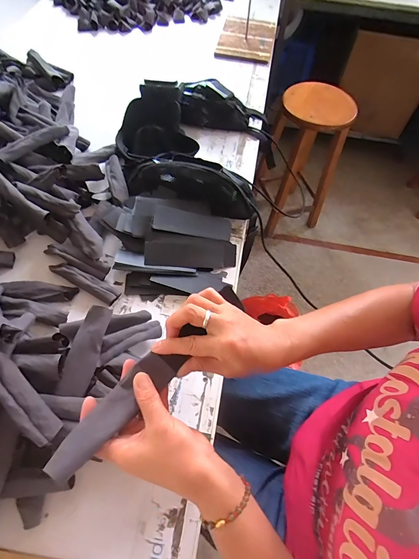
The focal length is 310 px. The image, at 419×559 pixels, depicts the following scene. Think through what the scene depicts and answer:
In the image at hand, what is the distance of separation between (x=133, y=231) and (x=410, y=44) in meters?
1.921

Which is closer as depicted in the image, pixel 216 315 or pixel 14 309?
pixel 216 315

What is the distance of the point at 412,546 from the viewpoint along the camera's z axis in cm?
21.9

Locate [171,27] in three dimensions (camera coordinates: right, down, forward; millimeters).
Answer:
(-136, -907, 1120)

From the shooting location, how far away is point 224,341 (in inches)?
12.63

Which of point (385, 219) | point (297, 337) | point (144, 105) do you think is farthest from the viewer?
point (385, 219)

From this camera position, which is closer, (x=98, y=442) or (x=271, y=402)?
(x=98, y=442)

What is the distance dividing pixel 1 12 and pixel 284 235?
1447 millimetres

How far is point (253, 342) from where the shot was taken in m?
0.333

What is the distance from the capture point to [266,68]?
1.044 m

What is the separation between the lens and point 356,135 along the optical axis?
1.945m

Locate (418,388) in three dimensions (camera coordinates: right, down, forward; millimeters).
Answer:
(199, 103, 296)

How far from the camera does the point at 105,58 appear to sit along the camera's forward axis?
1.100 metres

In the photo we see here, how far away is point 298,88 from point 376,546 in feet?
4.642

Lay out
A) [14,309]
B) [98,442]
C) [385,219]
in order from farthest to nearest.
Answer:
[385,219] > [14,309] > [98,442]

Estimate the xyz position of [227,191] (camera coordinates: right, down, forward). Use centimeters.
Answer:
(3.7, -17.9, 63.3)

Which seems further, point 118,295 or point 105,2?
point 105,2

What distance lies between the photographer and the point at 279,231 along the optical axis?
169.8 centimetres

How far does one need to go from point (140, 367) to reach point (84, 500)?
23.0 cm

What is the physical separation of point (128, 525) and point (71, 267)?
0.409m

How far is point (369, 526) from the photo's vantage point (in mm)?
252

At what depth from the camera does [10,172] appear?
0.618 meters

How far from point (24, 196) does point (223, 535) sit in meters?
0.600
